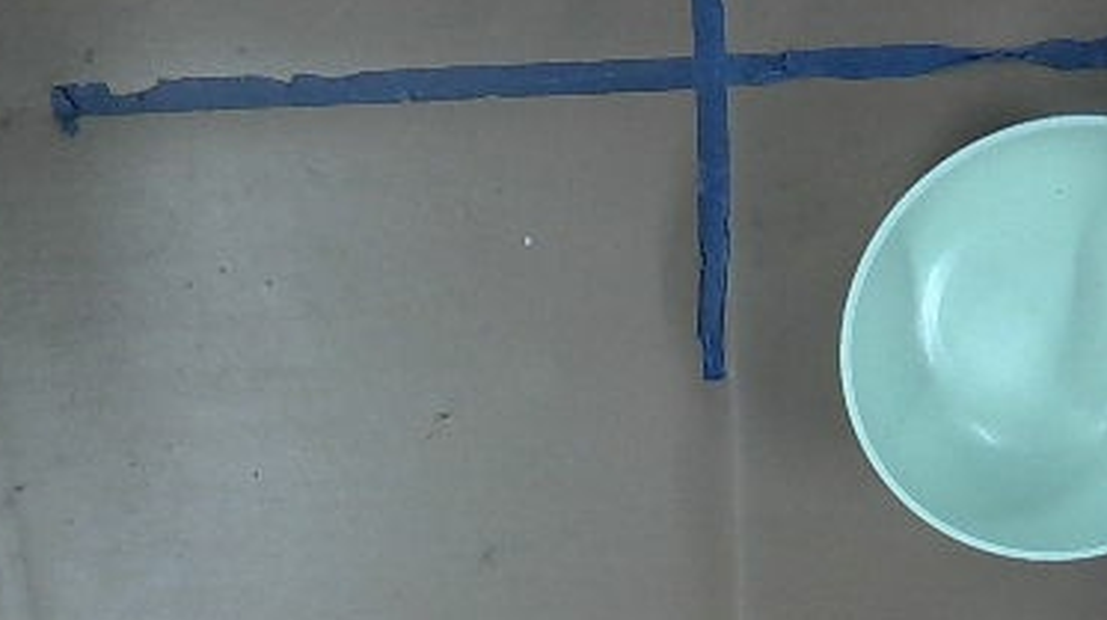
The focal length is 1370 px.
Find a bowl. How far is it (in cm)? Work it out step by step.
Position in the image: (1066, 333)
Edge pixels: (1068, 117), (1068, 559)
Size in pixels = 559 - 117 = 442 px
True size: about 13.8 cm
Depth = focal length * true size / size in pixels = 1370 * 13.8 / 442 = 42.8 cm
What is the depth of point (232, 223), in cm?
44.1
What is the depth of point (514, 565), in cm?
47.5
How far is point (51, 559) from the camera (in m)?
0.47
